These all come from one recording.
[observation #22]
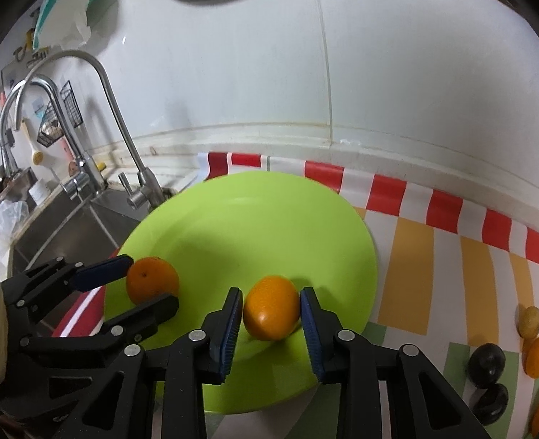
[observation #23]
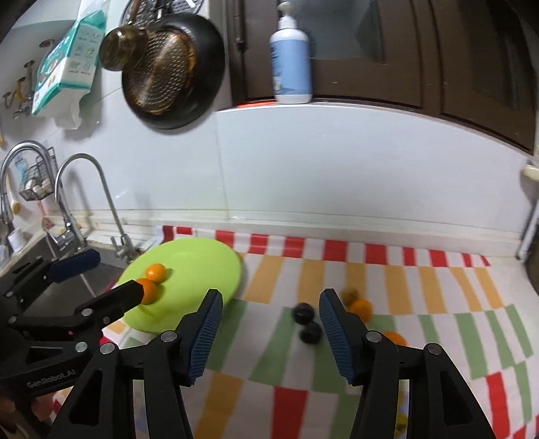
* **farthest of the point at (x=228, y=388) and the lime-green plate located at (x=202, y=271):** The lime-green plate located at (x=202, y=271)
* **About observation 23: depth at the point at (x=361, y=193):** 34.5 centimeters
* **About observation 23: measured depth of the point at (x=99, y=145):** 40.7 centimeters
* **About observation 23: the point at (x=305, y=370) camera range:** 19.6 centimeters
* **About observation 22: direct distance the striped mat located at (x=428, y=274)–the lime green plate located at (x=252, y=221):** 15.6 centimeters
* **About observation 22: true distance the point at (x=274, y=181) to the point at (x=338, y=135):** 8.3 centimeters
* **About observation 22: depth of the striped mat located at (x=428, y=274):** 13.3 centimeters
